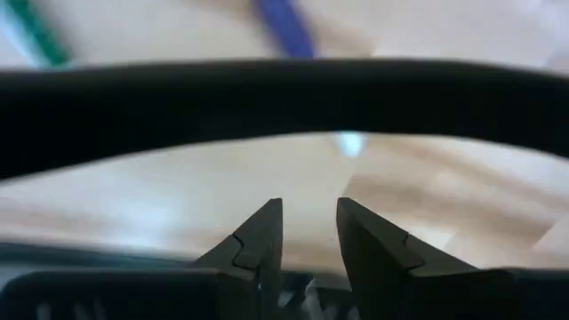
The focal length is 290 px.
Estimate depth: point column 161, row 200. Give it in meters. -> 0.146 meters.
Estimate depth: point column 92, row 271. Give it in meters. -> 0.036 meters.
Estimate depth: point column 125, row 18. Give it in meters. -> 0.104 meters.
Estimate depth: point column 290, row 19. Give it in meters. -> 0.113 meters.
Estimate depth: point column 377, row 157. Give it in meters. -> 0.163 meters.
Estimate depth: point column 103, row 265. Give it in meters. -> 0.154 meters.
